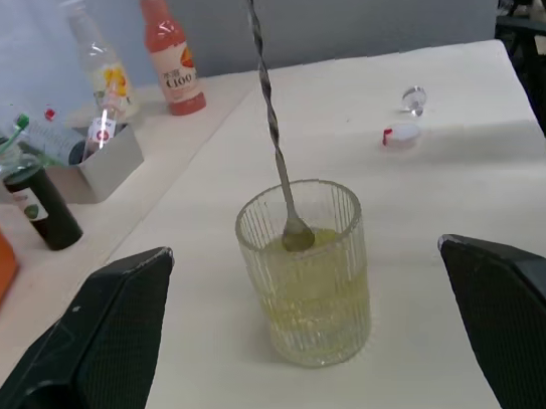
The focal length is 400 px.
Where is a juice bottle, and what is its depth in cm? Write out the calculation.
Position in the image: (171, 54)
Edge pixels: (148, 52), (185, 40)
Size in pixels = √((185 - 148)² + (52 - 40)²) = 39 px
True size ≈ 5.8 cm
Distance from the camera = focal length · true size / size in pixels = 400 · 5.8 / 39 = 59.5 cm
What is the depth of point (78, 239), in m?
0.416
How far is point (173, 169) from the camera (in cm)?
50.0
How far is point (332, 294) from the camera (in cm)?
21.3
